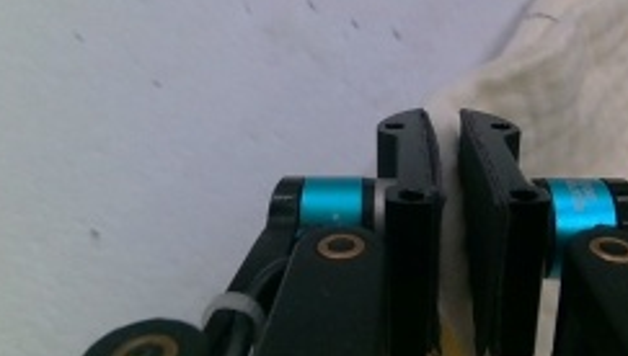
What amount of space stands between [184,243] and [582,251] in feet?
0.34

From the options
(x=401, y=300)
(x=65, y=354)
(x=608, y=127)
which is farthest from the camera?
(x=608, y=127)

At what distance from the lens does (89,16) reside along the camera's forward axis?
0.18m

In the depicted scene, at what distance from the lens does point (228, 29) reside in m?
0.18

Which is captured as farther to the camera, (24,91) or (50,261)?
(24,91)

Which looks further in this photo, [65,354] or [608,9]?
[608,9]

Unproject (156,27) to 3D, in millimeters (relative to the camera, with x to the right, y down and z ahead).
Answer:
(-49, -48, 181)

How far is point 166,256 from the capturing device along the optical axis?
0.15 m

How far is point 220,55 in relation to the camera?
0.575ft

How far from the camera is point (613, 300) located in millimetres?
59

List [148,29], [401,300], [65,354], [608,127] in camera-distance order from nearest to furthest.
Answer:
[401,300] → [65,354] → [608,127] → [148,29]

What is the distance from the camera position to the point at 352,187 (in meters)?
0.09

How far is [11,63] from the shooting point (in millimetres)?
177

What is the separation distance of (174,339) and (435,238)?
0.124 ft

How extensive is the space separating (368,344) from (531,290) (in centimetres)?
3.5

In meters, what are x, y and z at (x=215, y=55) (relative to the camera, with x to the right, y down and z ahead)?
(-0.030, -0.038, 0.175)

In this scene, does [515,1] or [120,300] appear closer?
[120,300]

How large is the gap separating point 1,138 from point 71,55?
3.1 centimetres

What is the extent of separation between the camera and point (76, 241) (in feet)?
0.49

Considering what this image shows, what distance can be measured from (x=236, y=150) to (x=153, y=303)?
4.5 centimetres

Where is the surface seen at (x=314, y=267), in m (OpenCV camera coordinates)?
(0.000, 0.010, 0.068)

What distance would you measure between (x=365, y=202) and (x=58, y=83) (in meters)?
0.12

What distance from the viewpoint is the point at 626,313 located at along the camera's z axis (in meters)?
0.06
